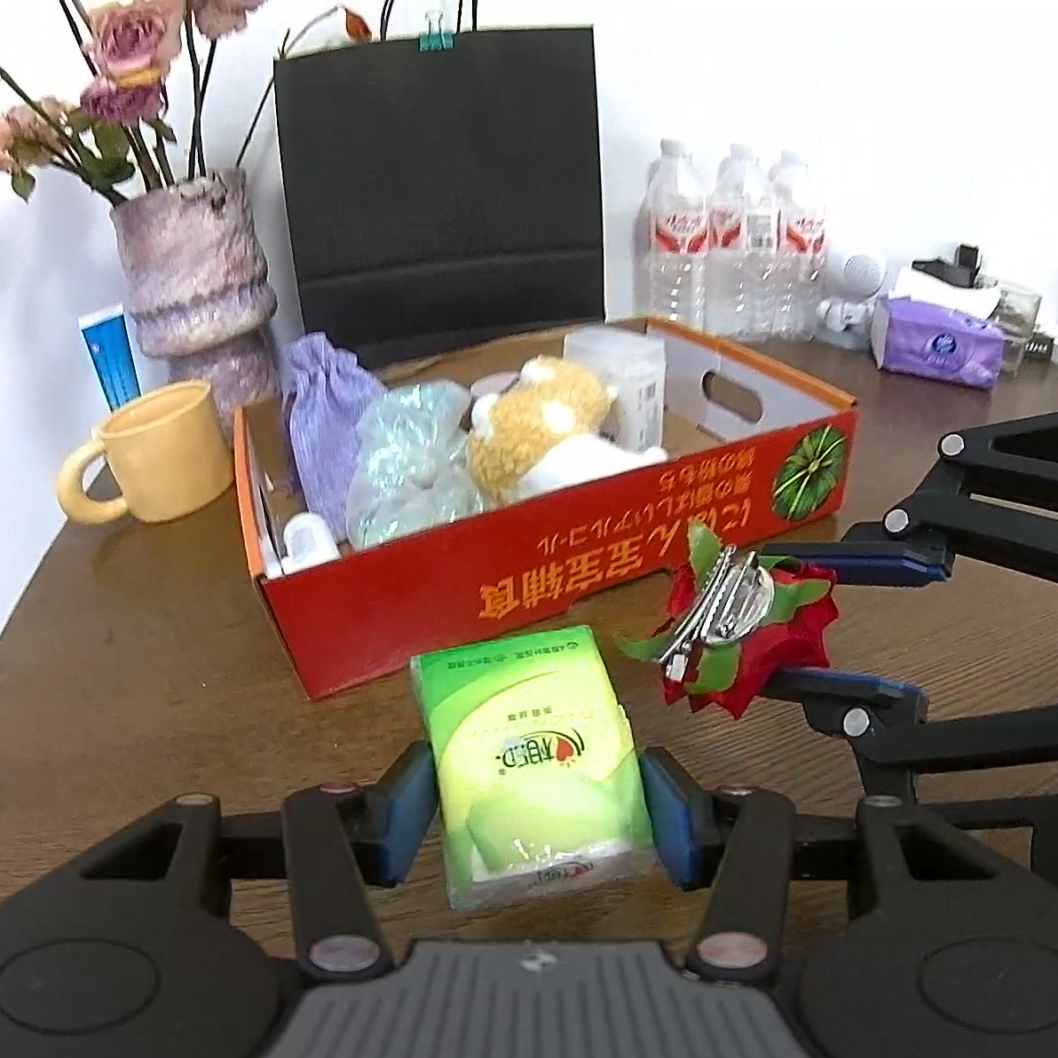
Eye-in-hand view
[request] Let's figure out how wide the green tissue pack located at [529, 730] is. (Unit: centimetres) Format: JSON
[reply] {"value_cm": 4.5}
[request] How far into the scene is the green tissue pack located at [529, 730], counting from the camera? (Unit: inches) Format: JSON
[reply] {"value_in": 5.9}
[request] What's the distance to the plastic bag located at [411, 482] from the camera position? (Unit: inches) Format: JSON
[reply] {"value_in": 13.7}
